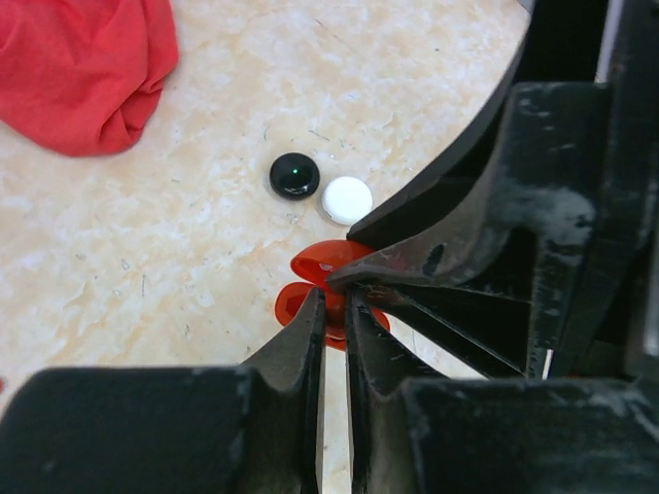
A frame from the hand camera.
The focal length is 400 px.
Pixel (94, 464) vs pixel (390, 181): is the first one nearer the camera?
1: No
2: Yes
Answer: 2: Yes
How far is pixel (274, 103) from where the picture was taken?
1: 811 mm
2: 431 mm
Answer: 2: 431 mm
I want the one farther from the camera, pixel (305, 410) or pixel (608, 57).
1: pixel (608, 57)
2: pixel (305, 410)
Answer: 2: pixel (305, 410)
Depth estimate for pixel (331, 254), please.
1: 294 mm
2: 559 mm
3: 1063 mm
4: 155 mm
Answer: 4: 155 mm
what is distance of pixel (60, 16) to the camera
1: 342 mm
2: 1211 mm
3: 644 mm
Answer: 1: 342 mm
